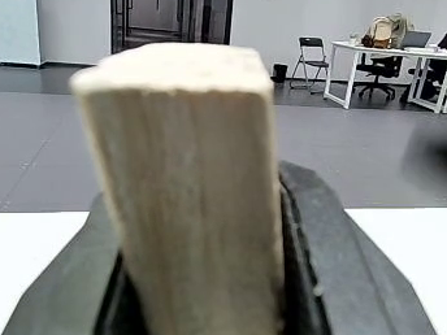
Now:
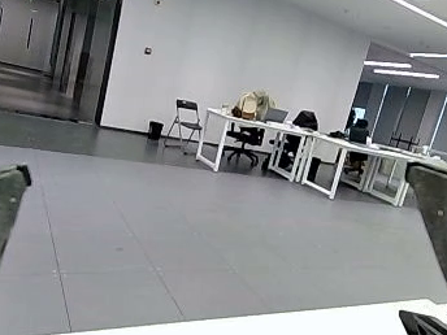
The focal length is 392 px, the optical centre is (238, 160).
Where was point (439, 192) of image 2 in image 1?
on the gripper
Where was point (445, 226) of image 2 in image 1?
on the gripper
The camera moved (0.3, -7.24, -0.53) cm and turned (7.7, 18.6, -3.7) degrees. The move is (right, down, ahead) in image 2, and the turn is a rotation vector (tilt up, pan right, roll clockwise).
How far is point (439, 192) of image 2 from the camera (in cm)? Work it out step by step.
Same point in image 1: it moves with the camera, so can't triangulate
Estimated depth ≈ 8.1 cm
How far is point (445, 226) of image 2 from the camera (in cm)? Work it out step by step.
Same point in image 1: it moves with the camera, so can't triangulate
Estimated depth ≈ 8.0 cm
